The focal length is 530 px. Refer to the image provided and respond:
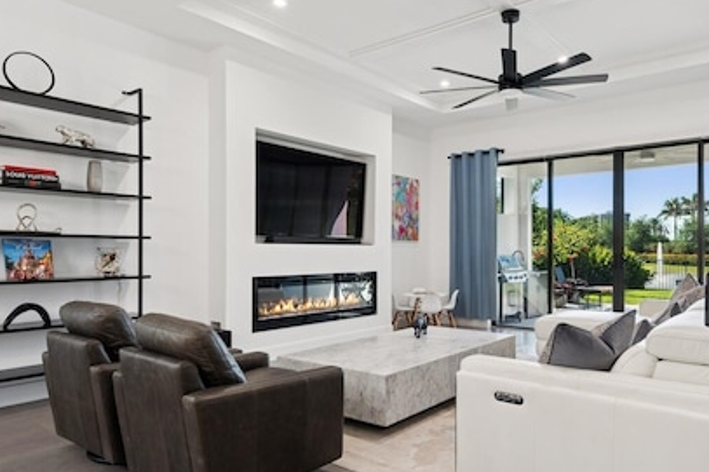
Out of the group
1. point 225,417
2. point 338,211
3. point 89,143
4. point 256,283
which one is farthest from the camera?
point 338,211

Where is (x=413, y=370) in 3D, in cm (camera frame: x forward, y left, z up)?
(349, -40, -88)

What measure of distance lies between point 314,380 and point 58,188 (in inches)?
110

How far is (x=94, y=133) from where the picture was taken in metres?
4.71

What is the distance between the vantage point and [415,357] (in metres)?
3.79

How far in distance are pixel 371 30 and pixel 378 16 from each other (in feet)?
1.04

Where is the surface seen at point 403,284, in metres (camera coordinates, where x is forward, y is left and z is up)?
(7.73, -0.74, -0.71)

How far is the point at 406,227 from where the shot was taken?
25.5 feet

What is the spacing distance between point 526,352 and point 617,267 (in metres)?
1.88

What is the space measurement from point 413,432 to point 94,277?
9.04 ft

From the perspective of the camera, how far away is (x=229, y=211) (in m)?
5.19

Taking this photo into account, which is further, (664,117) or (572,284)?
(572,284)

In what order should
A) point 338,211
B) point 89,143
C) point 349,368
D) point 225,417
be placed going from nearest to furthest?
point 225,417, point 349,368, point 89,143, point 338,211

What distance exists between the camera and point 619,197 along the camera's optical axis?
6.32m

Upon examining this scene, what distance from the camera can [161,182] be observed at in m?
5.09

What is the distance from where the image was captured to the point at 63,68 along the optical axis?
14.8ft

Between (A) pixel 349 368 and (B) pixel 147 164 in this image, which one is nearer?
(A) pixel 349 368

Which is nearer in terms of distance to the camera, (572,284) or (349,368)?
(349,368)

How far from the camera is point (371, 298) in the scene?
6.64m

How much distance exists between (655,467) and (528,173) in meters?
6.04

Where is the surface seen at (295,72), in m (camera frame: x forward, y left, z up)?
(5.81, 0.61, 1.76)

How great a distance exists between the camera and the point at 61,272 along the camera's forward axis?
451 centimetres

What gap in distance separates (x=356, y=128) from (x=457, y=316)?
317 cm
